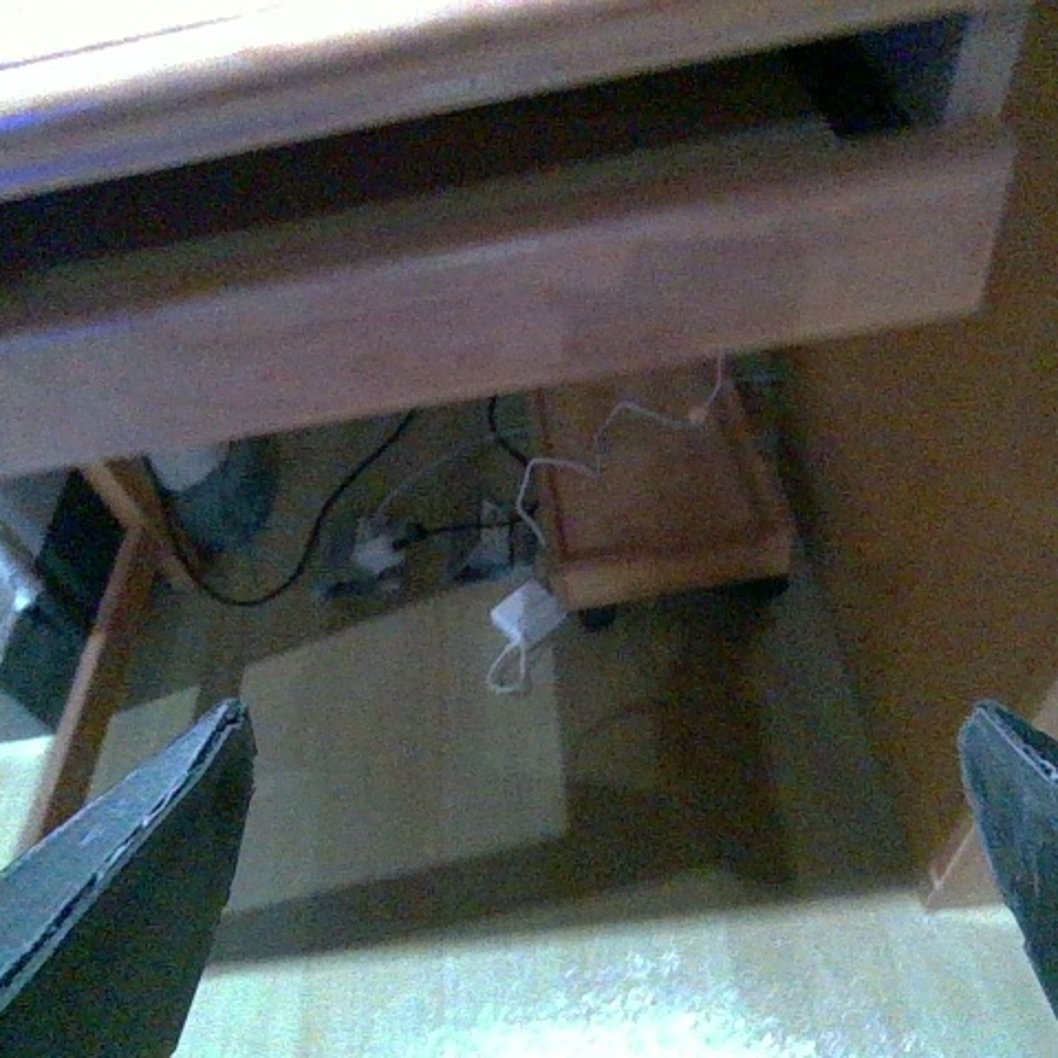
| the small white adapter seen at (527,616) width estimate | 7.5cm |
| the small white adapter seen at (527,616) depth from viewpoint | 106.1cm |
